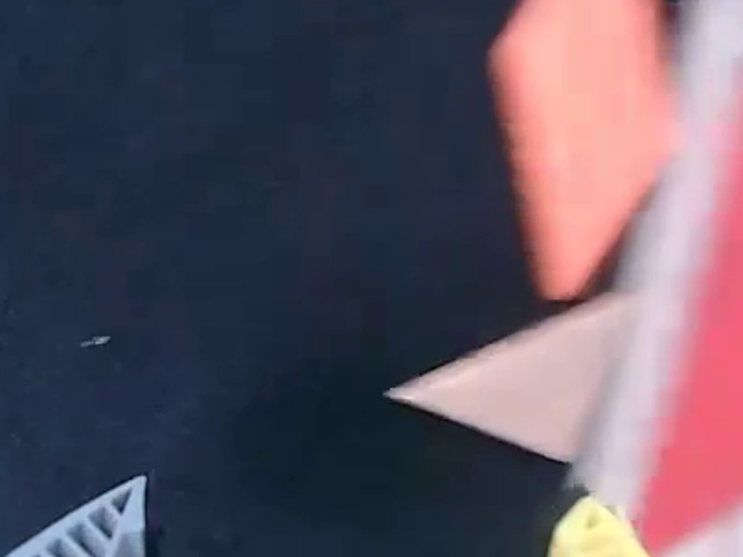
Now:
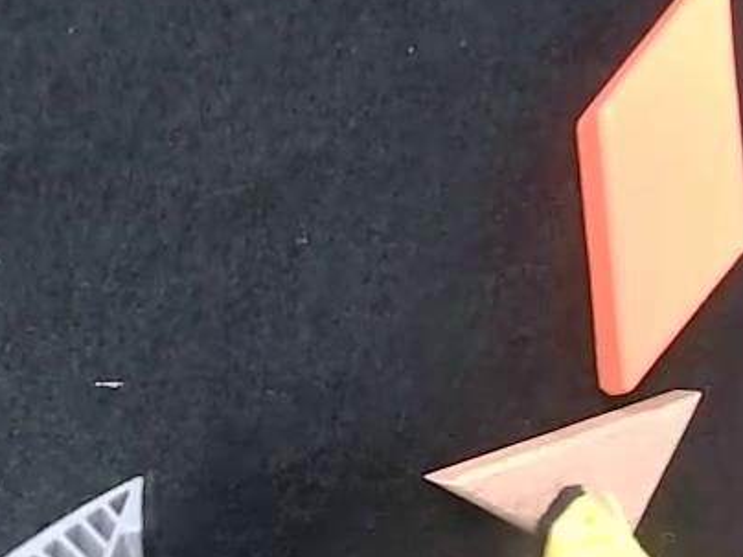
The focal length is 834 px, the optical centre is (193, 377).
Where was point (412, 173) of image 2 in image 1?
[372, 105]
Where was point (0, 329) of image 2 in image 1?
[1, 297]
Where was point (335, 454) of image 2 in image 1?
[321, 380]
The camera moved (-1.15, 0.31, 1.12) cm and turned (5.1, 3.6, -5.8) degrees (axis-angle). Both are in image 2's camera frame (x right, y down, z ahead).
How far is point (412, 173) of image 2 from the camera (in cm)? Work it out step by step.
In image 1: (372, 105)
Lens distortion: small
With the camera's turn undone = (372, 105) rotated by (-5.1, -3.6, 5.8) degrees = (336, 204)
Parallax in x = 336 − 412 = -76 px
Pixels from centre = 336 − 193 = 143 px
Depth = (focal length × move right − pixels from centre × move ahead) / parallax = (834 × (-1.15) − 143 × 1.12) / (-76) = (-959.1 − 160.16) / (-76) = -1119.26 / (-76) = 14.7 cm
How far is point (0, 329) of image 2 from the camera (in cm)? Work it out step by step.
In image 1: (1, 297)
Lens distortion: small
With the camera's turn undone = (1, 297) rotated by (-5.1, -3.6, 5.8) degrees = (-48, 349)
Parallax in x = -48 − 0 = -48 px
Pixels from centre = -48 − 193 = -241 px
Depth = (focal length × move right − pixels from centre × move ahead) / parallax = (834 × (-1.15) − (-241) × 1.12) / (-48) = (-959.1 − (-269.92)) / (-48) = -689.18 / (-48) = 14.4 cm
